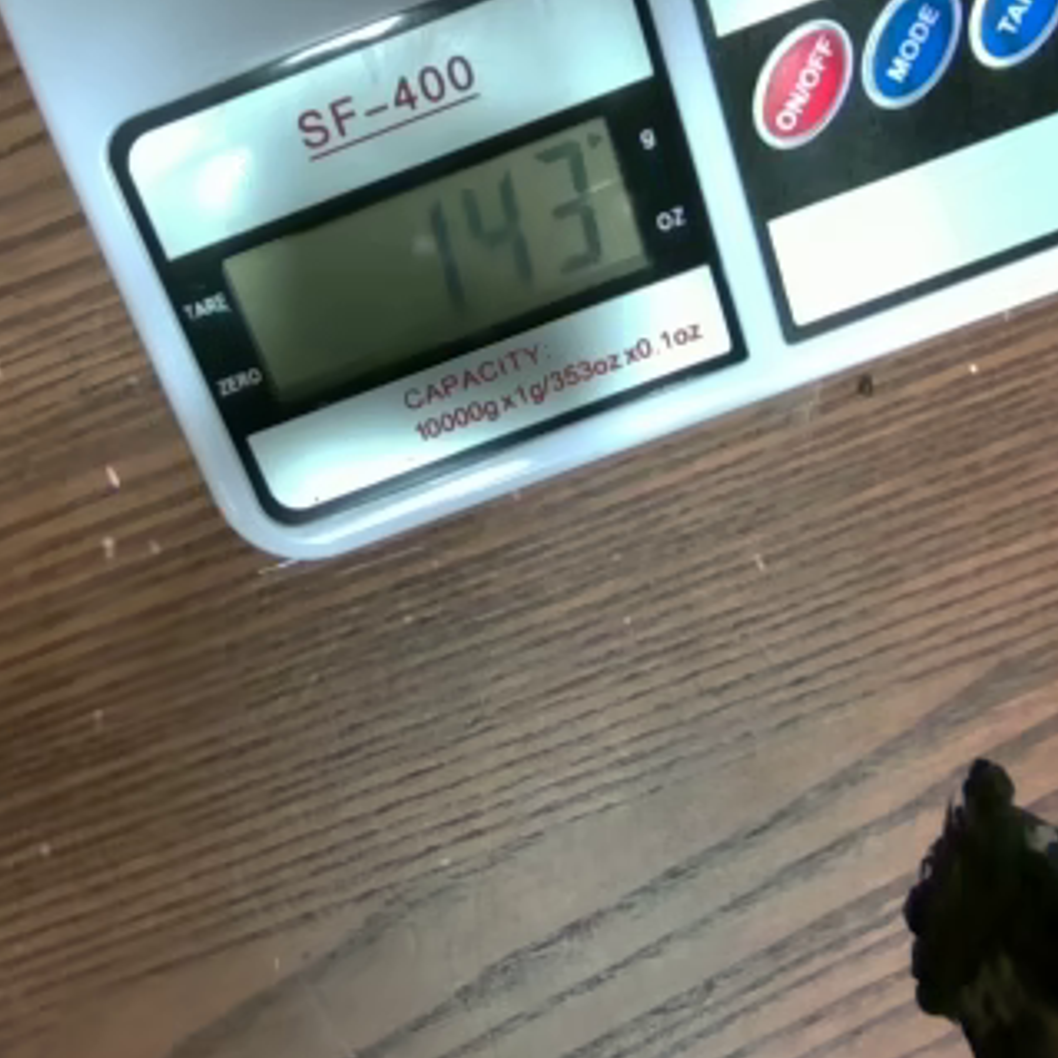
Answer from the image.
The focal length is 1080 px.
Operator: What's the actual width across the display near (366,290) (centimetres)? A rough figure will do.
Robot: Approx. 2 cm.
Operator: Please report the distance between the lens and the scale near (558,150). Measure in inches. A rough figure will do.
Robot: Approx. 5 in.
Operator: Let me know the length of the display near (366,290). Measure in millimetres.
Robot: Approx. 51 mm.
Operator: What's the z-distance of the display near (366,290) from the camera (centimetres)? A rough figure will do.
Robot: Approx. 14 cm.
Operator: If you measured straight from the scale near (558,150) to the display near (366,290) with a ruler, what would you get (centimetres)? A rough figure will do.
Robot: Approx. 3 cm.
